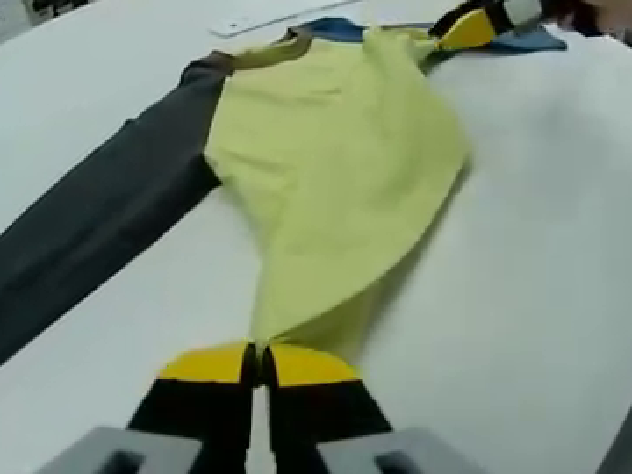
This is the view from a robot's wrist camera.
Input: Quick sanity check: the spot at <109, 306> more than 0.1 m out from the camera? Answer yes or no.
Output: Yes.
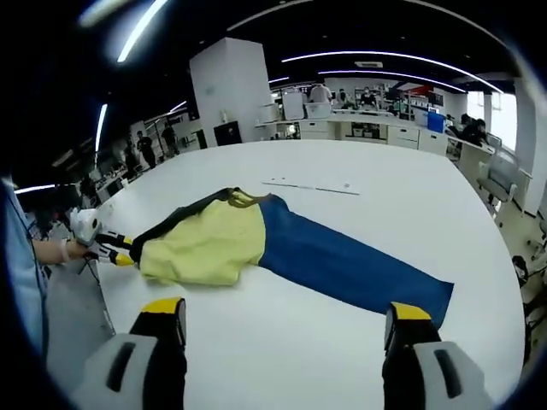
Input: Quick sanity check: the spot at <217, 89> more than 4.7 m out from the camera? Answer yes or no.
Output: No.
